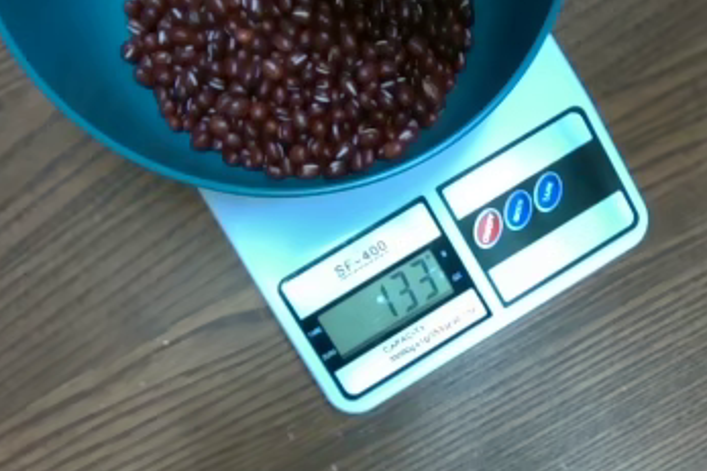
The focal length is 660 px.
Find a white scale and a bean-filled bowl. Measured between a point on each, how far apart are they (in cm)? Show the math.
White scale: pixel (402, 264), depth ≈ 26.3 cm
Bean-filled bowl: pixel (280, 70), depth ≈ 22.0 cm
Gap in the image plane ≈ 7.3 cm
Depth gap = 26.3 - 22.0 = 4.3 cm
Total distance = √(gap in the image plane² + depth gap²) = √(7.3² + 4.3²) = 8.5 cm
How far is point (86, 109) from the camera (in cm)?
18.6
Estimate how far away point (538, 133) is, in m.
0.265
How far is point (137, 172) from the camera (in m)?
0.276
